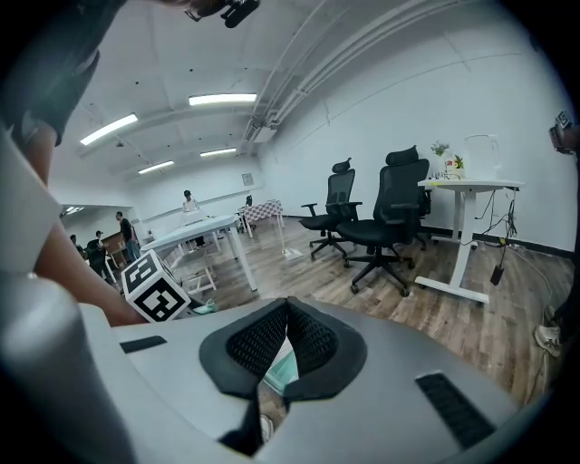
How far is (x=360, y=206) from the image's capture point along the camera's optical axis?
7.902 ft

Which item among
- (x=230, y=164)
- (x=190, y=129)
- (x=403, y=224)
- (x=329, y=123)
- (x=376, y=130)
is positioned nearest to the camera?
(x=403, y=224)

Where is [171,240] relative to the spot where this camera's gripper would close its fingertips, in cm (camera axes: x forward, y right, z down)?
(76.9, -91.5, 2.2)

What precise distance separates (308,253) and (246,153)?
529.5 centimetres

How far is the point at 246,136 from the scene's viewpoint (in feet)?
12.045

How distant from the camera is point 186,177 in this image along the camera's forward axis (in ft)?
14.006

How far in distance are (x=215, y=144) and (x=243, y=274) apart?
4.654 metres

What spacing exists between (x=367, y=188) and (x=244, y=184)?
4.722 metres

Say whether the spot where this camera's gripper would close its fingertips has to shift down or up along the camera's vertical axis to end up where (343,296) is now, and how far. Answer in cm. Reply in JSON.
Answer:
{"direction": "down", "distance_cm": 45.5}

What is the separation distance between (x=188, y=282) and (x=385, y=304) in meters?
2.399

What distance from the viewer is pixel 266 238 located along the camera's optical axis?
117.92 inches

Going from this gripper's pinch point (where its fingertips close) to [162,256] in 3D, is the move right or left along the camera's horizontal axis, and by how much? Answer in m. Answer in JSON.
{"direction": "left", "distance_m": 1.238}

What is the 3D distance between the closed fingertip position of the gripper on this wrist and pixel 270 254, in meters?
2.064

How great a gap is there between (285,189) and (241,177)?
212.6cm

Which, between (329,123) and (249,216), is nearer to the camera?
(329,123)

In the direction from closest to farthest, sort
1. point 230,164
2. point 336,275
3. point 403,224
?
point 403,224 < point 336,275 < point 230,164

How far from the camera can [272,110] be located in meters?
2.726

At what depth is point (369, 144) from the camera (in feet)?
5.971

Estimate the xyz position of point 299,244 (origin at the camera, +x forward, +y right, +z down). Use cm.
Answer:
(226.8, 17.3, 22.2)

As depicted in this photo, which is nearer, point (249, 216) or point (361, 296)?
point (361, 296)

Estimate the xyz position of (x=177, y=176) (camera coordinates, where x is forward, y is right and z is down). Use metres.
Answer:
(4.099, -4.234, -2.075)

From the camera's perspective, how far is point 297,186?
387.3cm

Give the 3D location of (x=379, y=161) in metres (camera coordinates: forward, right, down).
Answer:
(1.798, 1.429, -1.101)

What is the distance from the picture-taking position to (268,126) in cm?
317.6

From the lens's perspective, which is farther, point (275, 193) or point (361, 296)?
point (275, 193)

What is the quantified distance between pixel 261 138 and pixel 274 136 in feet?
1.766

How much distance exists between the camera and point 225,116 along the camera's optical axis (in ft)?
9.476
